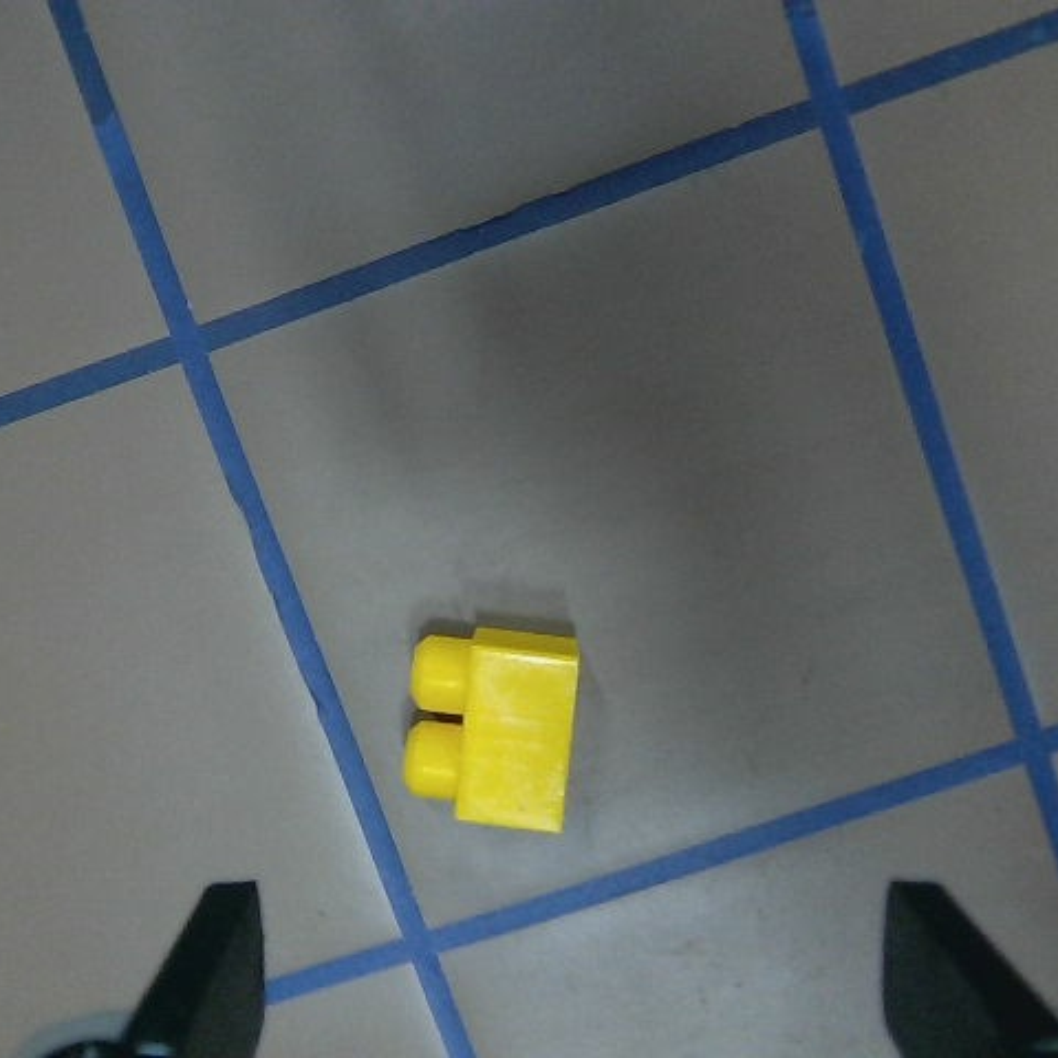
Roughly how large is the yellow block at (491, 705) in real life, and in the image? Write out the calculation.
True span ≈ 6.7 cm
Endpoints: (481, 823), (499, 630)
Span in pixels = sqrt((499 - 481)^2 + (823 - 630)^2) = 194 px
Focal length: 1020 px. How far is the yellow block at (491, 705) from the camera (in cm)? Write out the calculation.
Distance from the camera = focal length * true span / span in pixels = 1020 * 6.7 / 194 = 35.2 cm
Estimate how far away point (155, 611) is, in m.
0.360
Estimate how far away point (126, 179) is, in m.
0.342
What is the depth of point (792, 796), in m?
0.362
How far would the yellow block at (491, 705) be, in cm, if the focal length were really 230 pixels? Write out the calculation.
Distance from the camera = focal length * true span / span in pixels = 230 * 6.7 / 194 = 7.9 cm
